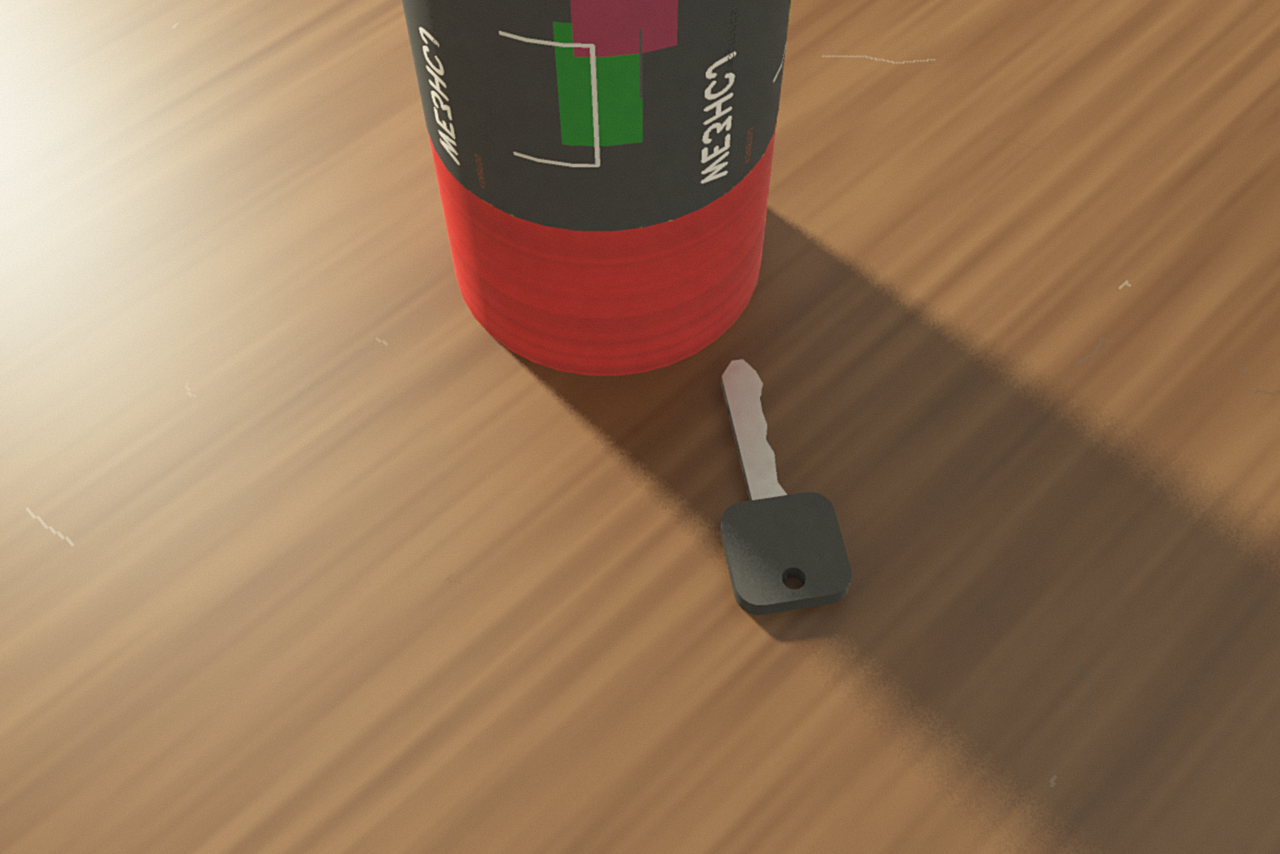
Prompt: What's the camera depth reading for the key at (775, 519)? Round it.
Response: It's roughly 22 cm from the lens.

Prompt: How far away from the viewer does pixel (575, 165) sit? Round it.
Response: Pixel (575, 165) sits about 20 cm away.

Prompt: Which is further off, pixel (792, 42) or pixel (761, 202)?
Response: Pixel (792, 42) lies farther out.

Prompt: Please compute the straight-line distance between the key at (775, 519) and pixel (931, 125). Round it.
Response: It's about 10 cm.

